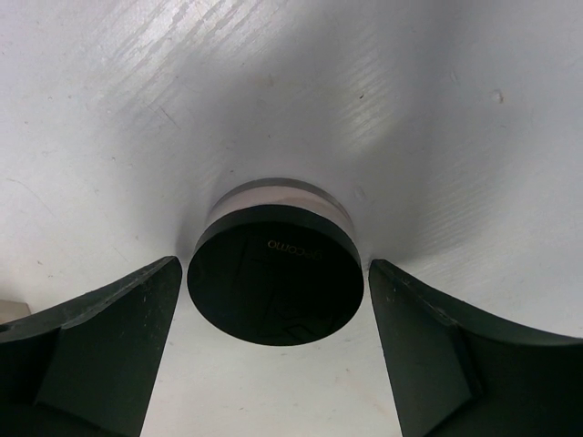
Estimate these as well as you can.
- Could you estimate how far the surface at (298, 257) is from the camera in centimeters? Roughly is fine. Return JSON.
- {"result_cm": 12}
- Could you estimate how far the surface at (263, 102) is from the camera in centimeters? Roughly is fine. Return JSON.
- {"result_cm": 11}
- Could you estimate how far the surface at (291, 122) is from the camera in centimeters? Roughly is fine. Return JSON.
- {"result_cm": 12}
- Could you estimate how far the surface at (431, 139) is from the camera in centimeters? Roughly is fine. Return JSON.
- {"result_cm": 12}
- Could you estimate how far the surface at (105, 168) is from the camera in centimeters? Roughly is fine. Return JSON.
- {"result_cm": 13}
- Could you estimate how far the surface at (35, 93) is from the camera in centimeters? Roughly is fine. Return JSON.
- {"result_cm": 11}
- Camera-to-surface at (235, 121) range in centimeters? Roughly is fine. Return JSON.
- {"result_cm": 12}
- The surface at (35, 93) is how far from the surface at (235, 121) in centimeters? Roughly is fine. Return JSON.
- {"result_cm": 6}
